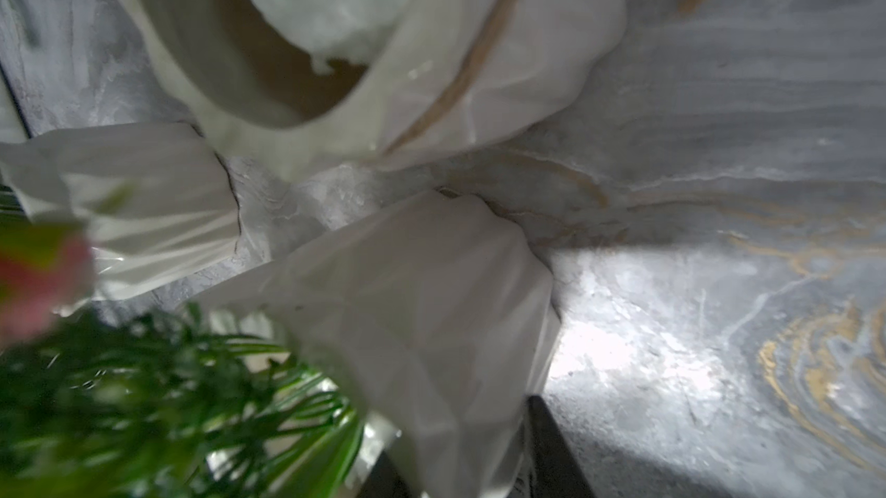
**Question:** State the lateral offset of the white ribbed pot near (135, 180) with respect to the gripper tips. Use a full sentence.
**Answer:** Measured sideways from the fingers, the position of the white ribbed pot near (135, 180) is 174mm left.

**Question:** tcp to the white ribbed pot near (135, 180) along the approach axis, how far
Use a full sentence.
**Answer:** The approach-axis offset between the TCP and the white ribbed pot near (135, 180) is 102mm.

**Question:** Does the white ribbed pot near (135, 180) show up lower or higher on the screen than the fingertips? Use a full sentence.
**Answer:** In the picture, the white ribbed pot near (135, 180) appears higher than the fingertips.

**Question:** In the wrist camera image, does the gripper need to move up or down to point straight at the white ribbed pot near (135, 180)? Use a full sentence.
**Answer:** For the fingers to point right at the white ribbed pot near (135, 180), the wrist-cam view says move up.

